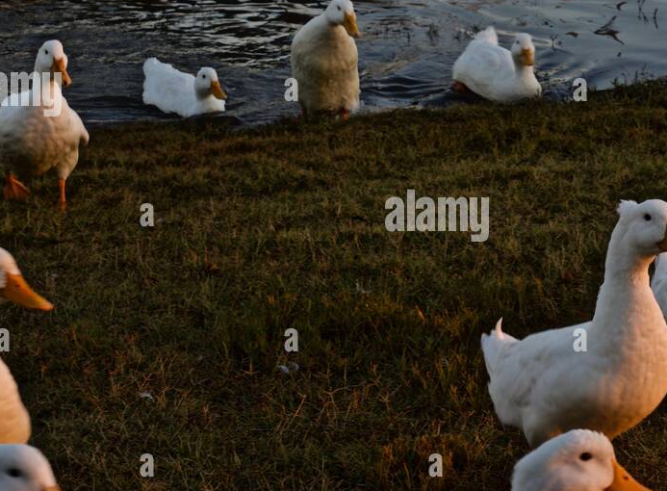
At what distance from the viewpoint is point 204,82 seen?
11901mm

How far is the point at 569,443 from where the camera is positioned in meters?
3.63

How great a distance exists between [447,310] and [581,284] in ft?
3.06

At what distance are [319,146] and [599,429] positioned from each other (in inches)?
238

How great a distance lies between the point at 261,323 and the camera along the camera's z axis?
22.3 feet

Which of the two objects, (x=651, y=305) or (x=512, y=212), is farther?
(x=512, y=212)

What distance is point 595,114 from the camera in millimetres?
11135

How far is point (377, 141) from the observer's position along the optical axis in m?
10.8

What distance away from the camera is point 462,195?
9010 millimetres

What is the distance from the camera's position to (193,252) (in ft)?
26.9

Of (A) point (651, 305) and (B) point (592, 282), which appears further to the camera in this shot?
(B) point (592, 282)

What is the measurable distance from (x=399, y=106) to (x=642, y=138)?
316 centimetres

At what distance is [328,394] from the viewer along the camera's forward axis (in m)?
6.27

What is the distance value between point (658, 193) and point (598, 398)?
423 centimetres

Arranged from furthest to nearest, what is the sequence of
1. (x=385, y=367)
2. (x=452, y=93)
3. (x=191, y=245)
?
(x=452, y=93) > (x=191, y=245) > (x=385, y=367)

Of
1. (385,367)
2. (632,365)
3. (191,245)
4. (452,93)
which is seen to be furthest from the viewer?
(452,93)

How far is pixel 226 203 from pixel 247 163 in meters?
1.18

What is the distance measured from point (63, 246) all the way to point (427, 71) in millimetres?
6296

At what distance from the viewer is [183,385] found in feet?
21.3

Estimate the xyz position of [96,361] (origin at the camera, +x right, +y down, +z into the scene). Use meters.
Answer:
(-1.30, 0.64, 6.75)

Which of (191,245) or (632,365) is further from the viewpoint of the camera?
(191,245)

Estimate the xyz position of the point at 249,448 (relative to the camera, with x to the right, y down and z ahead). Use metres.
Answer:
(-0.40, 0.99, 5.86)

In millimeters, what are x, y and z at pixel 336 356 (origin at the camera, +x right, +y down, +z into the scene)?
(17, 612, 6602)
